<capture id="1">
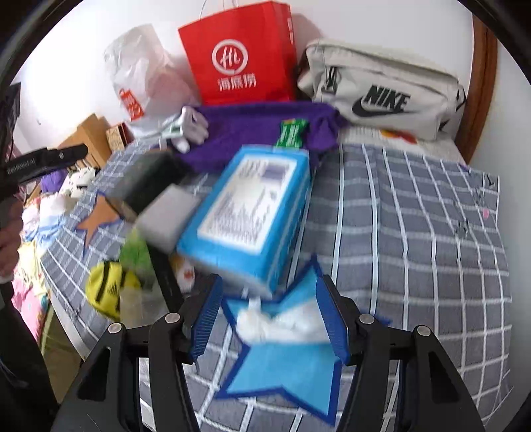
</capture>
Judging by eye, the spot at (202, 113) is 43.9 centimeters from the camera.
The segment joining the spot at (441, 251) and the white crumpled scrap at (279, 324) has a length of 20.5 centimeters.
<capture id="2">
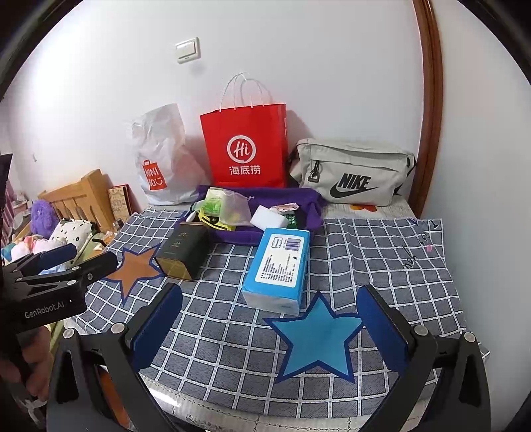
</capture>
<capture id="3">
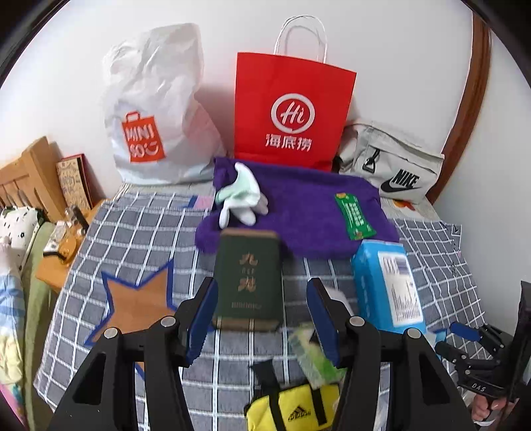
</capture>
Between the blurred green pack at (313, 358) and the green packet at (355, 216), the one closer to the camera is the blurred green pack.
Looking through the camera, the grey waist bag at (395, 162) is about 39.6 centimeters away.
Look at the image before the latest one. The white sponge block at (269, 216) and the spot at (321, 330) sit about 26.9 centimeters from each other.
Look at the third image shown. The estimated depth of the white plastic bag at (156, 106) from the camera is 24.9 centimeters.
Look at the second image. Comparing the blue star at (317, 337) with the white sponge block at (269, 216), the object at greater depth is the white sponge block.
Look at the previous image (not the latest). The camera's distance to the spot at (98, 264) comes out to 11.8 centimeters.
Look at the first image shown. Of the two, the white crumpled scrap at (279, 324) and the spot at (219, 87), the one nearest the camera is the white crumpled scrap at (279, 324).
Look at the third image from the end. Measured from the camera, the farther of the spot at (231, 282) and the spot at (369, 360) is the spot at (231, 282).
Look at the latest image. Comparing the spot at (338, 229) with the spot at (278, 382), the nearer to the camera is the spot at (278, 382).
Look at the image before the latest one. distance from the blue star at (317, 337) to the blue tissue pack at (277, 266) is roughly 13.4 centimeters
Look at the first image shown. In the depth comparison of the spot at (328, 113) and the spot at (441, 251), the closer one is the spot at (441, 251).
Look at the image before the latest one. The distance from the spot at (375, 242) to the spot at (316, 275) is 17.9 centimeters.
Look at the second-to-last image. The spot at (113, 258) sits 13.6 centimeters from the camera.
